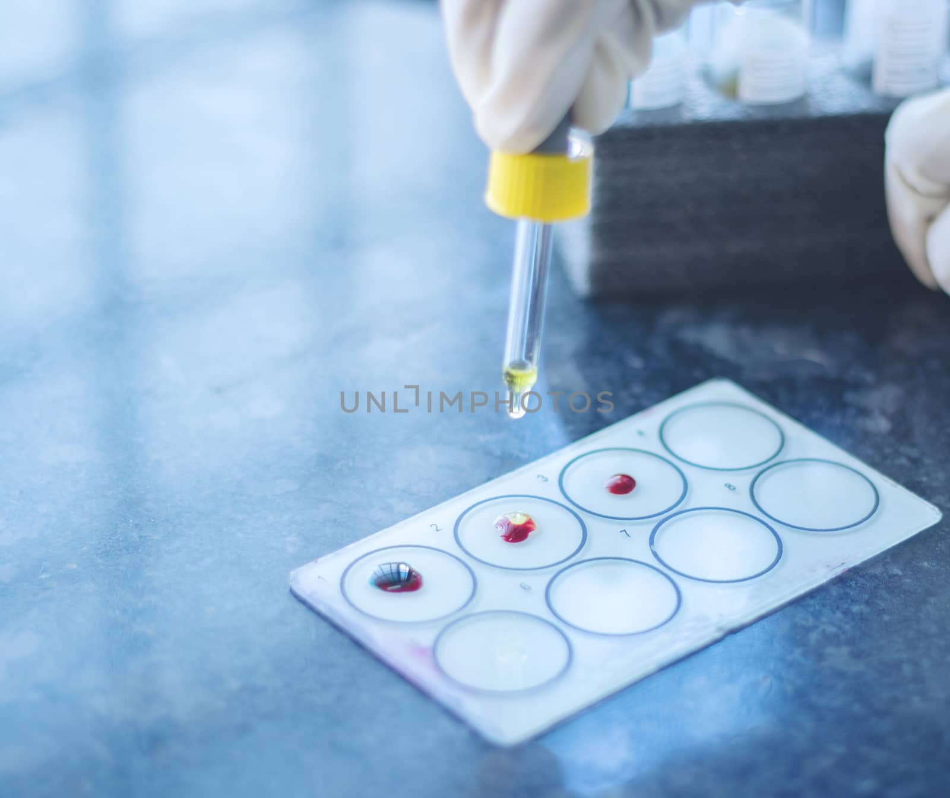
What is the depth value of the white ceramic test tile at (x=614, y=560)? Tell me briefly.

The camera is separated from the white ceramic test tile at (x=614, y=560) by 34.7 cm.

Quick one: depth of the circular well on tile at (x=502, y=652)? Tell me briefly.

Measured from the camera, the circular well on tile at (x=502, y=652) is 32.7 cm away.

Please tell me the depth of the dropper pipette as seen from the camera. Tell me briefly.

The camera sees the dropper pipette at a depth of 30.9 cm.

